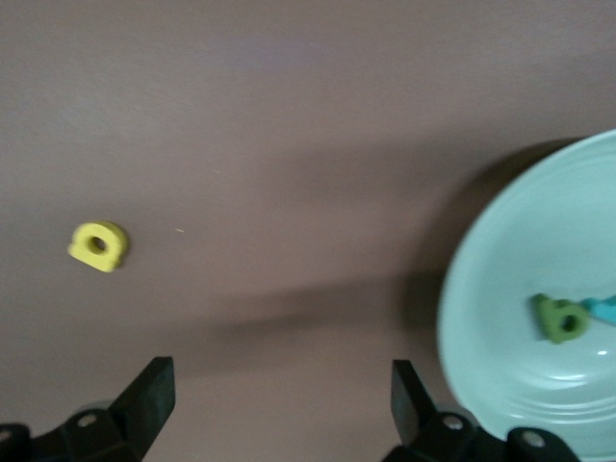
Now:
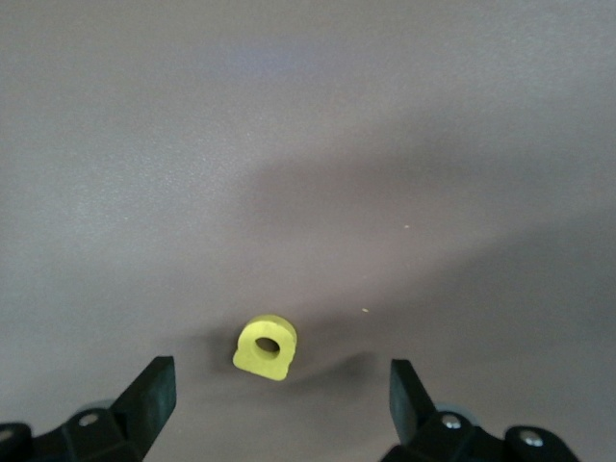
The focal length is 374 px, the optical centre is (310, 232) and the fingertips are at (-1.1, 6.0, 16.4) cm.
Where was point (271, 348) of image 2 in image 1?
[100, 246]
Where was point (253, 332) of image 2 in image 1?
[87, 231]
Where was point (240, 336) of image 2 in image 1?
[75, 232]
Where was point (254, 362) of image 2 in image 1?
[85, 254]
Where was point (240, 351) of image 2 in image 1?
[73, 243]
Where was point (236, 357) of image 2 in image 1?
[69, 247]
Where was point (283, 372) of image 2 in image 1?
[109, 267]
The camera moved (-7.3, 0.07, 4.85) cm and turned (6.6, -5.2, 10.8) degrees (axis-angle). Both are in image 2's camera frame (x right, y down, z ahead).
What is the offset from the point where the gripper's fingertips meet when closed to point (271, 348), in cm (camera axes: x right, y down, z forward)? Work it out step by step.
Same point in image 1: (100, 246)
Lens distortion: small
Without the rotation = (100, 246) rotated by (-6.6, 5.2, -10.8) degrees = (149, 323)
Shift in x = 149 - 271 = -122 px
Pixels from centre = 149 - 310 = -161 px
Depth = (focal length * move right - pixels from centre * move ahead) / shift = (374 * (-7.3) - (-161) * 4.85) / (-122) = (-2730.2 - (-780.85)) / (-122) = -1949.35 / (-122) = 16.0 cm
Right of the camera = (x - centre x) * depth / focal length = (271 - 310) * 16.0 / 374 = -1.7 cm
Down from the camera = (y - centre y) * depth / focal length = (348 - 232) * 16.0 / 374 = 5.0 cm
From the fingertips = (right, down, depth) - fingertips = (-1.7, 5.0, 16.0) - (-1.1, 6.0, 16.4) = (-0.6, -1.0, -0.4) cm
If I closed now, would that point be between the fingertips? maybe
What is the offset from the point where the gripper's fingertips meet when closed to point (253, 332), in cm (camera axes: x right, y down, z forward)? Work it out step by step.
Same point in image 1: (87, 231)
Lens distortion: small
Without the rotation = (87, 231) rotated by (-6.6, 5.2, -10.8) degrees = (136, 310)
Shift in x = 136 - 253 = -117 px
Pixels from centre = 136 - 310 = -174 px
Depth = (focal length * move right - pixels from centre * move ahead) / shift = (374 * (-7.3) - (-174) * 4.85) / (-117) = (-2730.2 - (-843.9)) / (-117) = -1886.3 / (-117) = 16.1 cm
Right of the camera = (x - centre x) * depth / focal length = (253 - 310) * 16.1 / 374 = -2.5 cm
Down from the camera = (y - centre y) * depth / focal length = (332 - 232) * 16.1 / 374 = 4.3 cm
From the fingertips = (right, down, depth) - fingertips = (-2.5, 4.3, 16.1) - (-1.1, 6.0, 16.4) = (-1.4, -1.7, -0.3) cm
If I closed now, would that point be between the fingertips? maybe
